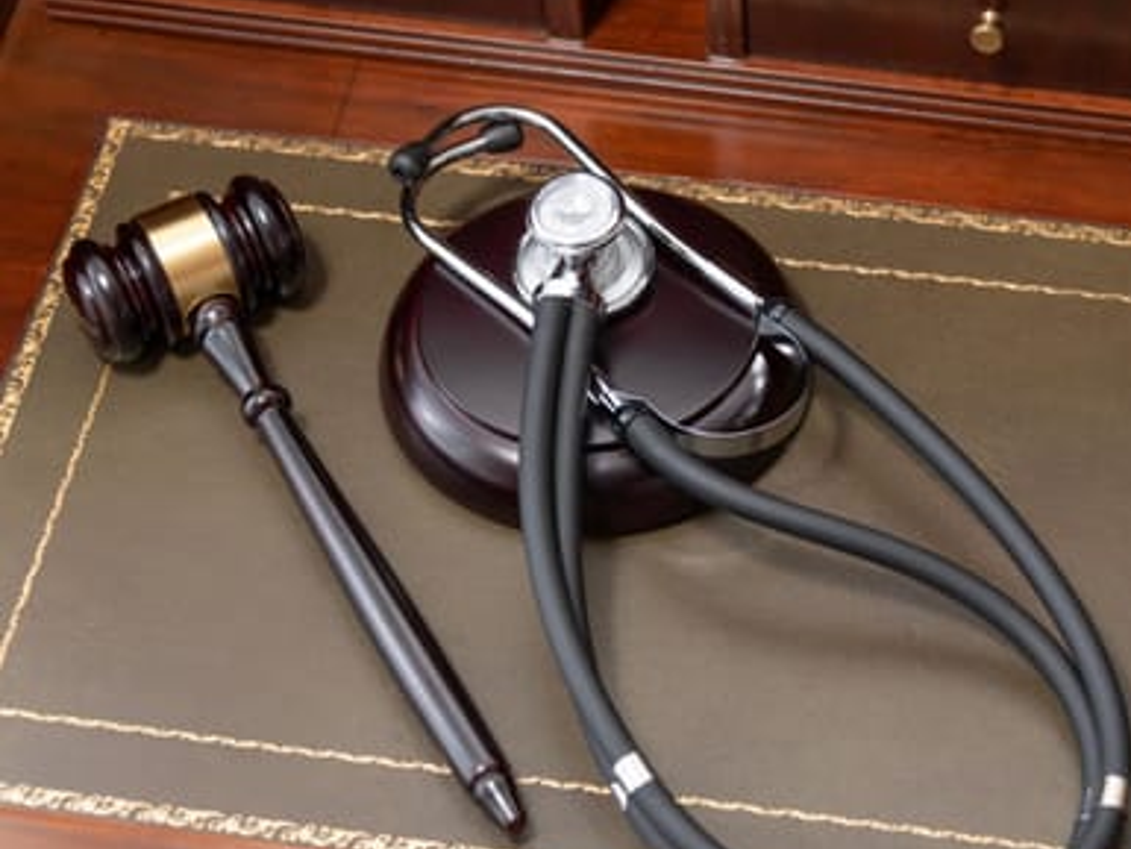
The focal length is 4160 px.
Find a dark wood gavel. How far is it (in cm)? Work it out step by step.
Position in the image: (212, 312)
Edge pixels: (148, 212), (518, 824)
Span in pixels = √((518 − 148)² + (824 − 212)²) = 715 px
Actual span ≈ 25.7 cm
Depth = focal length × actual span / span in pixels = 4160 × 25.7 / 715 = 149.5 cm
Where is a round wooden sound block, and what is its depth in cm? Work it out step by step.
Position in the image: (636, 353)
Edge pixels: (383, 392), (800, 356)
Span in pixels = √((800 − 383)² + (392 − 356)²) = 419 px
Actual span ≈ 14.8 cm
Depth = focal length × actual span / span in pixels = 4160 × 14.8 / 419 = 146.9 cm
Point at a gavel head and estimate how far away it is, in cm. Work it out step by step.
Position in the image: (186, 268)
Edge pixels: (80, 312), (295, 221)
Span in pixels = √((295 − 80)² + (312 − 221)²) = 233 px
Actual span ≈ 8.4 cm
Depth = focal length × actual span / span in pixels = 4160 × 8.4 / 233 = 150.0 cm
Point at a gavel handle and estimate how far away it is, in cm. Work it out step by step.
Position in the image: (365, 568)
Edge pixels: (207, 304), (518, 826)
Span in pixels = √((518 − 207)² + (826 − 304)²) = 608 px
Actual span ≈ 21.1 cm
Depth = focal length × actual span / span in pixels = 4160 × 21.1 / 608 = 144.4 cm
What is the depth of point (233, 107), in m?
1.61
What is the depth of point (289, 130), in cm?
159.9
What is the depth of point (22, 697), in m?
1.44
